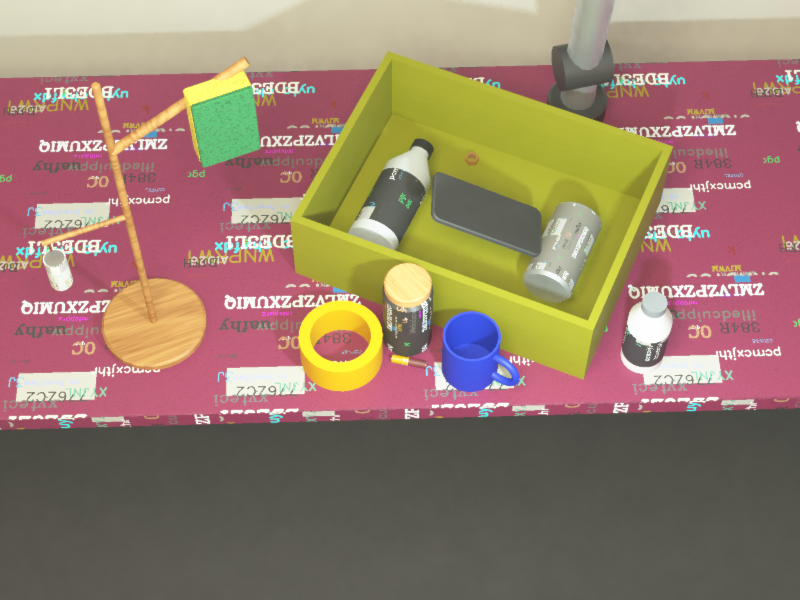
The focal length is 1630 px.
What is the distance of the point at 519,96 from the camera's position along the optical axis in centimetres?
212.6

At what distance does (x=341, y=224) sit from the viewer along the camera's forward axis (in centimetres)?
216.0

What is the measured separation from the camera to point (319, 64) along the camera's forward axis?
8.349ft

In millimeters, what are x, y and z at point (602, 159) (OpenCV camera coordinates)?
(267, -186, 2147)

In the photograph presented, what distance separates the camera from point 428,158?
218.4 cm

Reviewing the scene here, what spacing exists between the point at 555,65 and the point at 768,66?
33.9cm

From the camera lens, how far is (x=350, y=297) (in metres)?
2.10

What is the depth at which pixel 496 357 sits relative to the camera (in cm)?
197.7

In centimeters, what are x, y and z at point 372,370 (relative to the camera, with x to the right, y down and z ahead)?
(-3.4, 8.8, 202.2)

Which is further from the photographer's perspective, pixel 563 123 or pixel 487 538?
pixel 487 538

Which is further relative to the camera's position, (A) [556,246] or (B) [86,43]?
(B) [86,43]

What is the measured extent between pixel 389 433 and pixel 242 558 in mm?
352

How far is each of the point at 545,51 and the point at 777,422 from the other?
0.88 metres

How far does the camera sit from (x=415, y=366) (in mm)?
2042

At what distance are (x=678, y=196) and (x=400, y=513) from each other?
3.055ft

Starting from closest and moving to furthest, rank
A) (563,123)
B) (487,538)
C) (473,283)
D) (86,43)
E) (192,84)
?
(473,283)
(563,123)
(192,84)
(86,43)
(487,538)

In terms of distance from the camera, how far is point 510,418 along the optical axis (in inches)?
116.85
